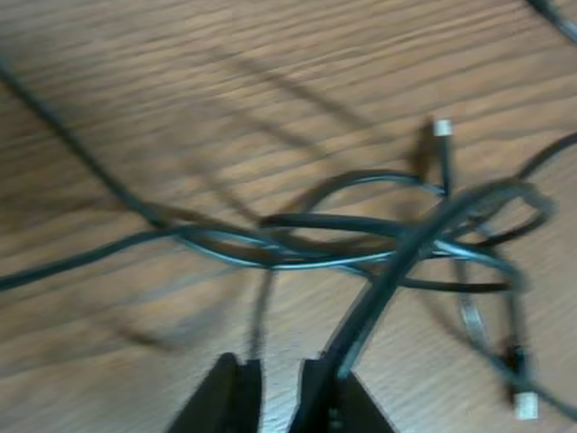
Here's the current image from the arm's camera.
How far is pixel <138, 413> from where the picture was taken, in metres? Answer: Close to 0.198m.
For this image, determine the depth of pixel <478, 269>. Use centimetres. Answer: The camera is 25.7cm from pixel <478, 269>.
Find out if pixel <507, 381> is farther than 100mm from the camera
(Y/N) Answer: Y.
